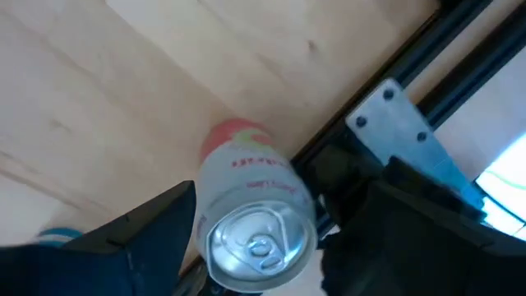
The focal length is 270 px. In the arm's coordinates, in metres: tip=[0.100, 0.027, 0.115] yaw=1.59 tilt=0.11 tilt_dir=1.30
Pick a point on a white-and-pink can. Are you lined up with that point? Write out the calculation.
White-and-pink can: at (256, 230)
Spot straight below the gripper: (259, 111)
Offset right in the picture ≈ -0.012 m
Offset up in the picture ≈ -0.038 m
Picture right, in the arm's axes = (cos(yaw), sin(yaw)) = (cos(1.59), sin(1.59)) = (-0.019, 1.000)
Picture up, in the arm's axes = (-sin(yaw), cos(yaw)) = (-1.000, -0.019)
Move = offset right · picture right + offset up · picture up = -0.012 · (-0.019, 1.000) + (-0.038) · (-1.000, -0.019) = (0.038, -0.011) m
Goal = tip + move = (0.100, 0.027) + (0.038, -0.011) = (0.138, 0.016) m
Length of the move = √(0.038² + (-0.011)²) = 0.040 m
Lined up (within 0.02 m)? 0.040 ≥ 0.02, so no
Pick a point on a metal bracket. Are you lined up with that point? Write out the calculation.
Metal bracket: at (394, 131)
Spot straight below the gripper: (259, 111)
Offset right in the picture ≈ 0.110 m
Offset up in the picture ≈ -0.012 m
Picture right, in the arm's axes = (cos(yaw), sin(yaw)) = (cos(1.59), sin(1.59)) = (-0.019, 1.000)
Picture up, in the arm's axes = (-sin(yaw), cos(yaw)) = (-1.000, -0.019)
Move = offset right · picture right + offset up · picture up = 0.110 · (-0.019, 1.000) + (-0.012) · (-1.000, -0.019) = (0.010, 0.110) m
Goal = tip + move = (0.100, 0.027) + (0.010, 0.110) = (0.110, 0.137) m
Length of the move = √(0.010² + 0.110²) = 0.110 m
Lined up (within 0.02 m)? 0.110 ≥ 0.02, so no
